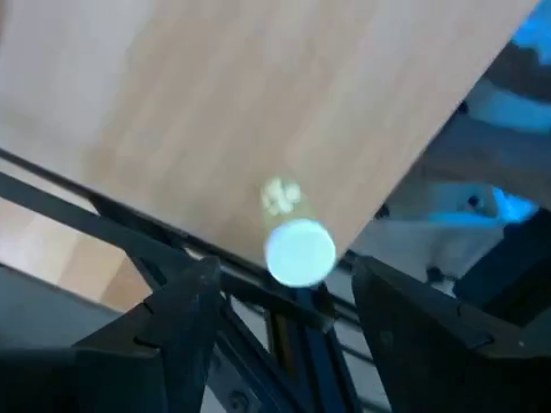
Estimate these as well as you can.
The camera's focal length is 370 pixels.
distance camera to the spot at x=0, y=231 (inches)	13.4
measured depth of the spot at x=211, y=186 (inches)	7.5
the spot at x=103, y=275 distance from viewpoint (inches)	14.9
viewer distance to the spot at x=444, y=194 (inches)	52.7
range to the spot at x=118, y=161 (inches)	7.0
farther of the spot at x=83, y=149 and the spot at x=454, y=309	spot at x=83, y=149
the spot at x=444, y=194 distance from the spot at x=454, y=309 (inches)	54.4
